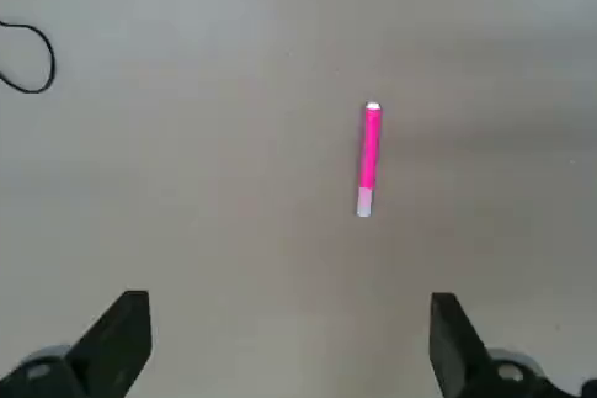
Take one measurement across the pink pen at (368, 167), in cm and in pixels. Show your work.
Actual size ≈ 13.4 cm
Endpoints: (364, 217), (374, 103)
Size in the image = √((374 − 364)² + (217 − 103)²) = 114 px
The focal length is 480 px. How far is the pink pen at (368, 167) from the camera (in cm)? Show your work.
Distance from the camera = focal length × actual size ÷ size in the image = 480 × 13.4 ÷ 114 = 56.4 cm
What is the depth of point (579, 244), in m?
0.563
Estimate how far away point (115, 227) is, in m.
0.580
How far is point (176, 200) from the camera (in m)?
0.568
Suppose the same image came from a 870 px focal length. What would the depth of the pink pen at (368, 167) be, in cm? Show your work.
Distance from the camera = focal length × actual size ÷ size in the image = 870 × 13.4 ÷ 114 = 102.3 cm
